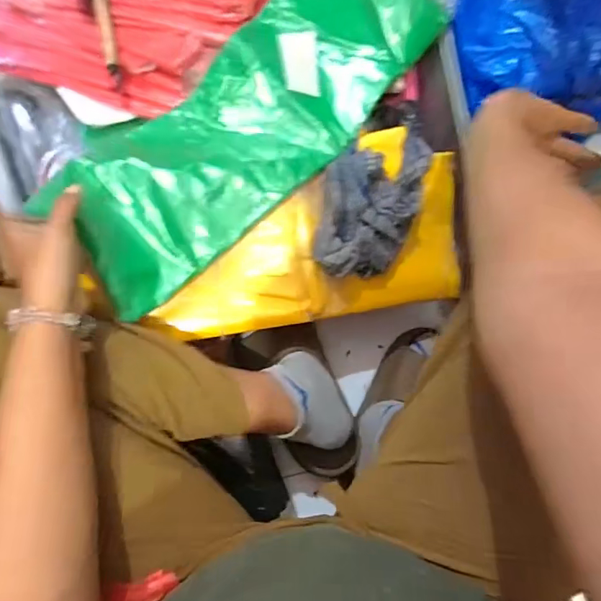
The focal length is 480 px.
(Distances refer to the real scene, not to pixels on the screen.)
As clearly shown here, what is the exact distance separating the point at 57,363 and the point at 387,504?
0.891 ft

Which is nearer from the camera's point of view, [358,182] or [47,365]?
[47,365]

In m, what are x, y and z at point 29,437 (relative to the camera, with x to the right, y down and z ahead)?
(-0.182, 0.092, 0.311)

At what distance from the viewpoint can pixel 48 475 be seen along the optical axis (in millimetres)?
306

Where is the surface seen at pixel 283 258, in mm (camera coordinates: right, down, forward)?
(-20, -44, 534)

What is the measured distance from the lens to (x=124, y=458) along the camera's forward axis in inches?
16.37

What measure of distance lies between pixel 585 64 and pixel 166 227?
47.4 centimetres

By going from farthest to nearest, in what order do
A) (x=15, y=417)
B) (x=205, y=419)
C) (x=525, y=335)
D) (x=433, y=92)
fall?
(x=433, y=92) → (x=205, y=419) → (x=15, y=417) → (x=525, y=335)

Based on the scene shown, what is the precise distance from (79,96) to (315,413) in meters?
0.439

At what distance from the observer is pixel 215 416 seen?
0.463 m

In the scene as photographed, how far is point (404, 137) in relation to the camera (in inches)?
21.83

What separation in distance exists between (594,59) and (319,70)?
0.290 metres

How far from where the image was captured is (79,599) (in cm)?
27.6

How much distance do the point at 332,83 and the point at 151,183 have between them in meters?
0.231

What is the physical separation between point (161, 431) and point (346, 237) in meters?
0.274

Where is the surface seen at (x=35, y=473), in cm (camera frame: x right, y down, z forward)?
(-17.4, 11.3, 30.2)

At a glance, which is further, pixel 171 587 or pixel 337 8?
pixel 337 8

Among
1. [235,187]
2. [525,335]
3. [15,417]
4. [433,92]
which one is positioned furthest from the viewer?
[433,92]

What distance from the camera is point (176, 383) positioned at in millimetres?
449

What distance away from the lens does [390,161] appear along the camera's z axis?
55.6 cm

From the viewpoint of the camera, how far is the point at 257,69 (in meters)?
0.533

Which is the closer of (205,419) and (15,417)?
(15,417)

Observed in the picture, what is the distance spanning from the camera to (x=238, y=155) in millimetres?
511
